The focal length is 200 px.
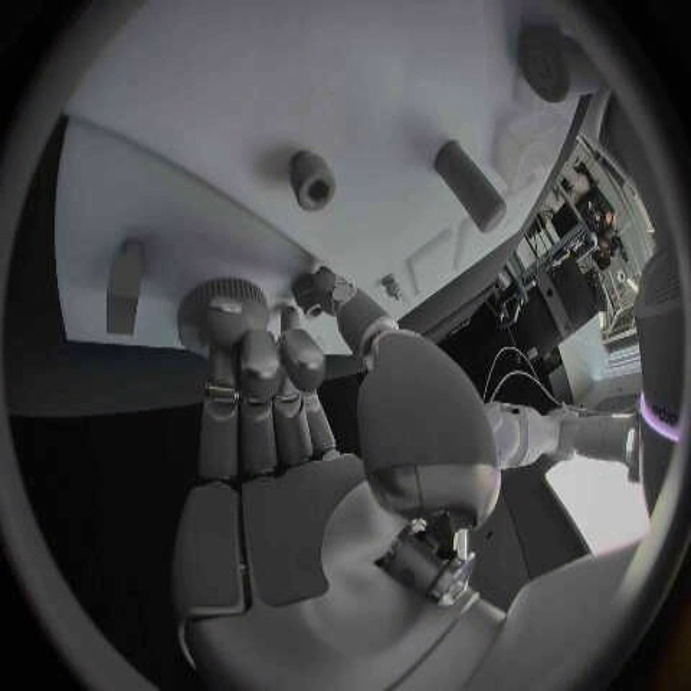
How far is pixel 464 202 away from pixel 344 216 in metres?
0.056

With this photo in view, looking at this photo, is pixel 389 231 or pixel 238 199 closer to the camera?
pixel 238 199

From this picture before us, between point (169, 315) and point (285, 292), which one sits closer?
point (169, 315)

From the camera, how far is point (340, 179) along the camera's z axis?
6.8cm

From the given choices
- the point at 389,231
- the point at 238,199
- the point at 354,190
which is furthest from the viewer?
the point at 389,231

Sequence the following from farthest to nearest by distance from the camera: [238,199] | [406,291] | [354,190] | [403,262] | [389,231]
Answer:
[406,291]
[403,262]
[389,231]
[354,190]
[238,199]

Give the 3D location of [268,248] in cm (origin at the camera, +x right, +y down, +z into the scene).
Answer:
(-3.8, -4.2, 9.6)

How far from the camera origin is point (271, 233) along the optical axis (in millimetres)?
90

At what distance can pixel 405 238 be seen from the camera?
0.141 meters

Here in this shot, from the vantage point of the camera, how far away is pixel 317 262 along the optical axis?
4.93 inches

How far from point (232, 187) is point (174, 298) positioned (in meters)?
0.069

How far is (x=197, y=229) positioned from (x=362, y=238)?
0.286ft

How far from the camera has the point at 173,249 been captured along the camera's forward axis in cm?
6.4

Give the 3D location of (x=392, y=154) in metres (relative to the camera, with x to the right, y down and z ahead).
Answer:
(0.022, -0.064, 0.065)

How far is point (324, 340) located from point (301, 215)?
18.0 cm

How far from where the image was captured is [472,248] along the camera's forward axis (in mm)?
209

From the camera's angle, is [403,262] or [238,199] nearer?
[238,199]

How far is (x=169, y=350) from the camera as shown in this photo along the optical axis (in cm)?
11.9

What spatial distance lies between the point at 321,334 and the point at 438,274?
0.164m

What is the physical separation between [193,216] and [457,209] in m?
0.179

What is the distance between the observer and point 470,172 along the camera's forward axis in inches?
2.38

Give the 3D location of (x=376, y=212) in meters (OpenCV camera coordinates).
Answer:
(0.020, -0.057, 0.094)

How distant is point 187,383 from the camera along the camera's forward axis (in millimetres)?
174
